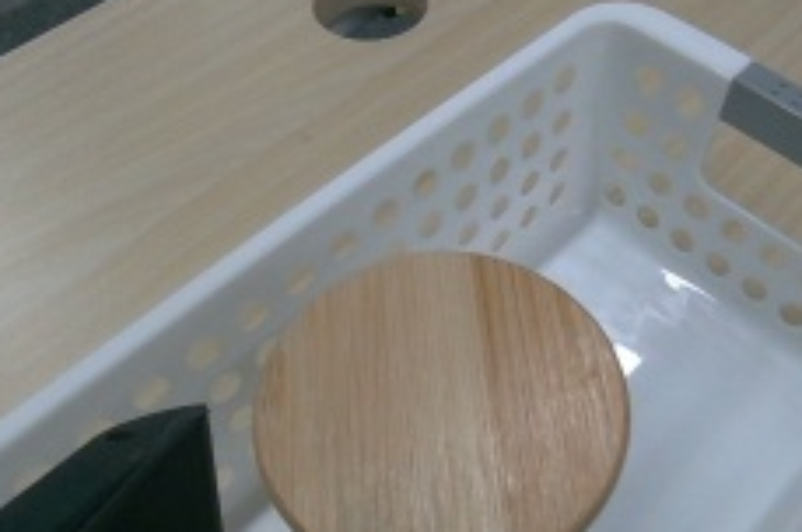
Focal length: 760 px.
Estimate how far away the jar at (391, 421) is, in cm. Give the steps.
Real size ≈ 6.6 cm
Edge pixels: (253, 421), (628, 421)
Size in pixels = 628 - 253 = 375 px
Distance = focal length × real size / size in pixels = 760 × 6.6 / 375 = 13.4 cm
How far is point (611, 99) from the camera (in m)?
0.228
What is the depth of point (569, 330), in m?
0.143
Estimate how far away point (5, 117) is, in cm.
28.5
